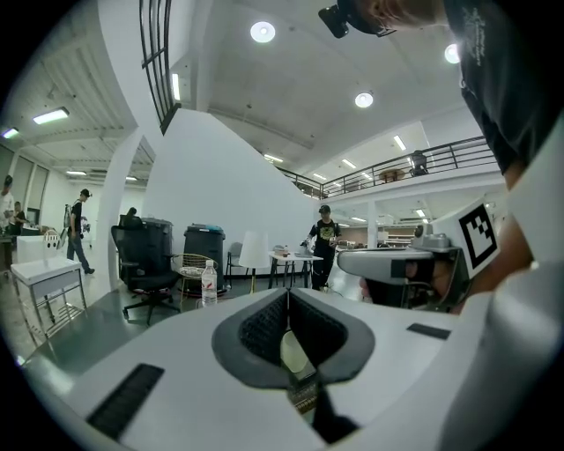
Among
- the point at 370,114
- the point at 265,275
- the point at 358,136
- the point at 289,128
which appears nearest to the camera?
the point at 265,275

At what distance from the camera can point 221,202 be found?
2.499 meters

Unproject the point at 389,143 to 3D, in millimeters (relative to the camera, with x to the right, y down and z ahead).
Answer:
(4714, -3687, 4481)

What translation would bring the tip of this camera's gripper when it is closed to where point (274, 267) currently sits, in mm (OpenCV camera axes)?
(-158, 624, 1957)

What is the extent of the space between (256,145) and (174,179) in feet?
19.052

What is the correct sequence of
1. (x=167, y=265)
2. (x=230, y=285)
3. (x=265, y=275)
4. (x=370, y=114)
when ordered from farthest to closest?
(x=370, y=114) → (x=265, y=275) → (x=230, y=285) → (x=167, y=265)

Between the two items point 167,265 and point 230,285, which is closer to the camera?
point 167,265

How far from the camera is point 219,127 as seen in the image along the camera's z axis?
8.123ft

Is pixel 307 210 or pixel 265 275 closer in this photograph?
pixel 265 275

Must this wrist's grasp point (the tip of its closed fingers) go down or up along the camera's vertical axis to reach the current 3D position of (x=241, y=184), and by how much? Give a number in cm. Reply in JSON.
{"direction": "up", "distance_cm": 93.3}

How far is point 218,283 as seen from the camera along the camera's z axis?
1.780 m

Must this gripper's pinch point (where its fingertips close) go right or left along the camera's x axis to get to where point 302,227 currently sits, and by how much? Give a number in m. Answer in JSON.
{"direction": "right", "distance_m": 0.519}

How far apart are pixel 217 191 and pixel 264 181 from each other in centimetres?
112.4

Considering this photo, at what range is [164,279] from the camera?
3.509 ft

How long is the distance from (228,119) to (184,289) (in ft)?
21.775

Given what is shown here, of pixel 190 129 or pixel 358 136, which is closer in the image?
pixel 190 129

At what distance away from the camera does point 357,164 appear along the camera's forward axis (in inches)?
263.51

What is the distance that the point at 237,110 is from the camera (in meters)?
4.386

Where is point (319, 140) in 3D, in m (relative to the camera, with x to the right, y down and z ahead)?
(1.787, -4.270, 5.929)

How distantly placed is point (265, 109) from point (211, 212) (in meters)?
4.888

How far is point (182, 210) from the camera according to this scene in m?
2.092

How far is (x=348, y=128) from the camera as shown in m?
4.434

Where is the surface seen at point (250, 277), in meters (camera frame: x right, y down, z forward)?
(-0.710, 1.115, 2.696)

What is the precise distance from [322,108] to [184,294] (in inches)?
261.66

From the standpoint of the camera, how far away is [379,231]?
3.811 metres

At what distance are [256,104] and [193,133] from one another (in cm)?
350.0

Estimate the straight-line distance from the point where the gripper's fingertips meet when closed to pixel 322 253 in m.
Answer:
2.165
